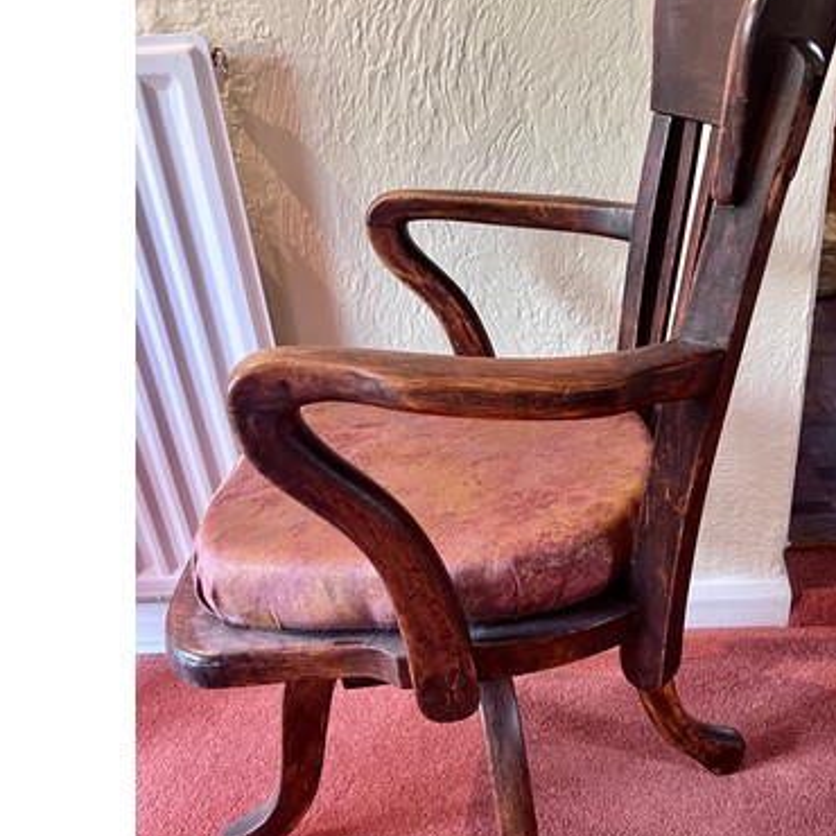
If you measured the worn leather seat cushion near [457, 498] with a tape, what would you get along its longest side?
0.42 m
